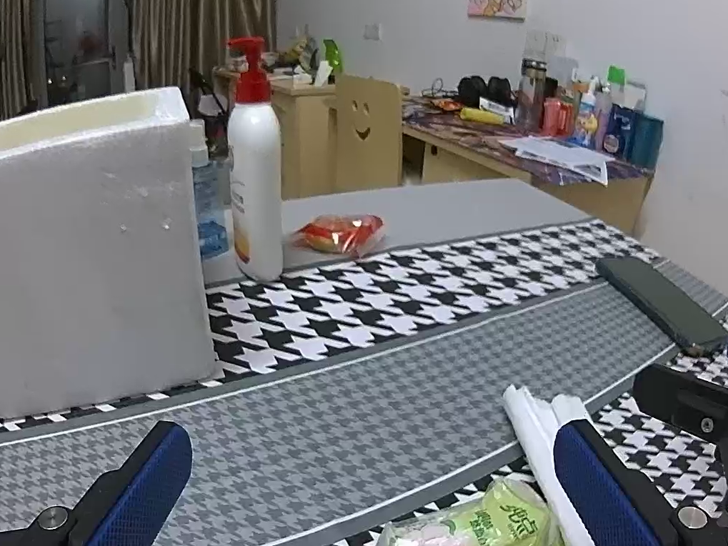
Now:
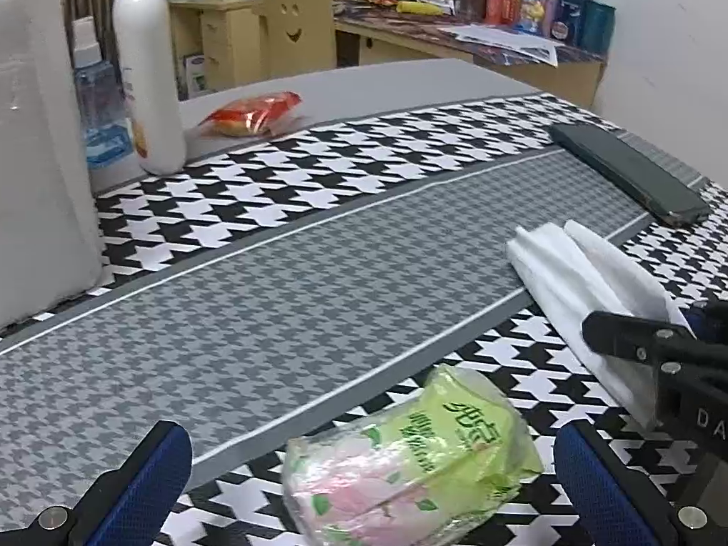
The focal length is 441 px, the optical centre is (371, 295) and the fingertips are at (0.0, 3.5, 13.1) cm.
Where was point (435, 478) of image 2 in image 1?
out of view
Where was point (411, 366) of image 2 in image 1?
[474, 475]
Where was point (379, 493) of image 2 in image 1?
out of view
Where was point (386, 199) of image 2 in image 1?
[456, 329]
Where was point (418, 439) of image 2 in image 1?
[481, 529]
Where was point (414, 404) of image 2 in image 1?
[477, 503]
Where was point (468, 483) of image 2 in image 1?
out of view
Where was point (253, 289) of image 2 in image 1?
[349, 401]
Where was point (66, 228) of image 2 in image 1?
[193, 329]
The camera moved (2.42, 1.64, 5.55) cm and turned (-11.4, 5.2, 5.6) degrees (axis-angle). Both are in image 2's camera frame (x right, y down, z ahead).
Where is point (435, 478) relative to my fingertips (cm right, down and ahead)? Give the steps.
Same point in image 1: out of view, so can't triangulate
Estimated depth: about 12.3 cm
Right of the camera: about 1.9 cm
Down from the camera: about 5.5 cm
From the fingertips = (right, down, depth) - fingertips = (1.9, 5.5, 12.3) - (0.0, 3.5, 13.1) = (1.9, 2.0, -0.8) cm
If I closed now, would that point be between the fingertips? maybe
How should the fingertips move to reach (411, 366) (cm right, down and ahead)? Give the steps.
Same point in image 1: (474, 475)
Lens distortion: too large to triangulate
Estimated depth: about 18.1 cm
Right of the camera = (x - centre x) * depth / focal length = (411 - 371) * 18.1 / 441 = 1.6 cm
Down from the camera = (y - centre y) * depth / focal length = (366 - 295) * 18.1 / 441 = 2.9 cm
From the fingertips = (right, down, depth) - fingertips = (1.6, 2.9, 18.1) - (0.0, 3.5, 13.1) = (1.6, -0.6, 5.0) cm
If I closed now, would that point be between the fingertips? no
